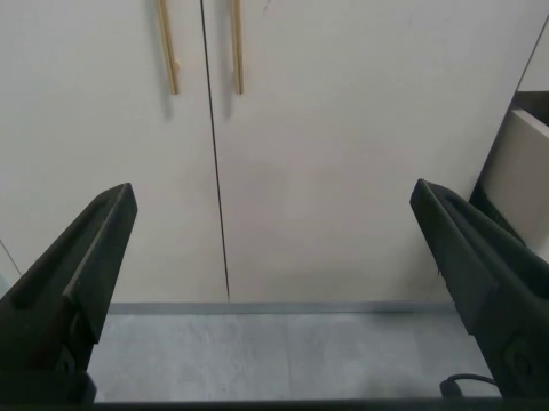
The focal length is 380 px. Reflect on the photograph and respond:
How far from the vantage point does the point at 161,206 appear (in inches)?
23.41

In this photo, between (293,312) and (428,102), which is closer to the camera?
(428,102)

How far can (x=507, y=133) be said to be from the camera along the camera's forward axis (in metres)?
0.57

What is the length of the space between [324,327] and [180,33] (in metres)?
0.65

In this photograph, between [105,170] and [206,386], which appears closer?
[105,170]

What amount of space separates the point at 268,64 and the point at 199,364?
0.60 metres

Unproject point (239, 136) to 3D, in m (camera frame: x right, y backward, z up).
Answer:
(-0.050, -0.528, 0.098)

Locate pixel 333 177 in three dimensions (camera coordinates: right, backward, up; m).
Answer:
(0.090, -0.583, 0.043)

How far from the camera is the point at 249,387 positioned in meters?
0.72

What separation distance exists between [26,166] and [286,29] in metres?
0.42

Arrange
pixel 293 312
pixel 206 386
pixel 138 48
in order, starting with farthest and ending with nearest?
1. pixel 293 312
2. pixel 206 386
3. pixel 138 48

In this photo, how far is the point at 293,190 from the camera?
593 mm

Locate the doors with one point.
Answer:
(341,170)

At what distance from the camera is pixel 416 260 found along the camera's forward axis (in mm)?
716

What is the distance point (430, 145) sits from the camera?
56.1 centimetres

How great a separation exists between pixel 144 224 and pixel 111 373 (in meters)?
0.35

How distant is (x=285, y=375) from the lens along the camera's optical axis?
0.74 metres

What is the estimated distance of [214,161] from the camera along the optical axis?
551 mm
